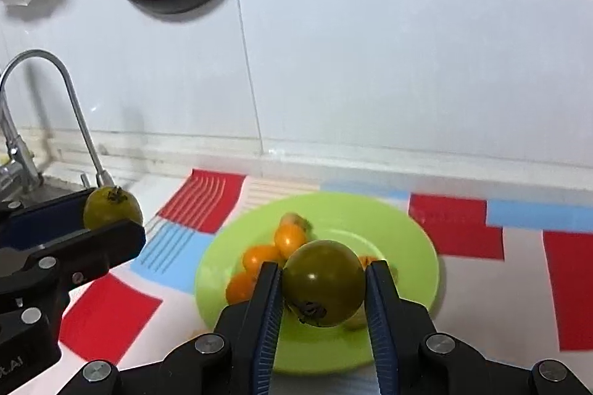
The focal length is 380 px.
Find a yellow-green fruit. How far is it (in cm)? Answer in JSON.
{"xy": [323, 284], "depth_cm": 10.7}
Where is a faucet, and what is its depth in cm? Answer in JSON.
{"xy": [21, 172], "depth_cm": 54.1}
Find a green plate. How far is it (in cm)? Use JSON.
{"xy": [367, 225], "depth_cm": 37.9}
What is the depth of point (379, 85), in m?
0.38
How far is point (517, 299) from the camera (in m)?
0.29
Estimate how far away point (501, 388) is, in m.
0.06
